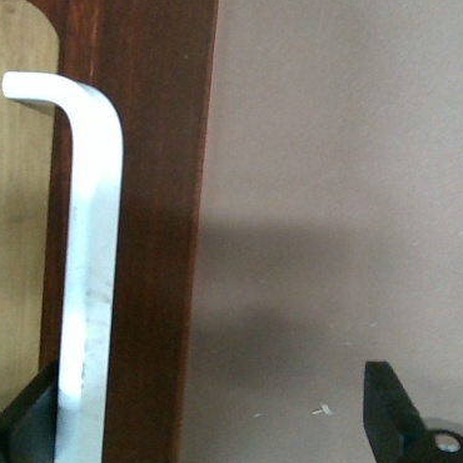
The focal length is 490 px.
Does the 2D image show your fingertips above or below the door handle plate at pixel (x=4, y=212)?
below
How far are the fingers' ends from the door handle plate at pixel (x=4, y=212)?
8.9 centimeters
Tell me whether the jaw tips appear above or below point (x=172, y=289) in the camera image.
below
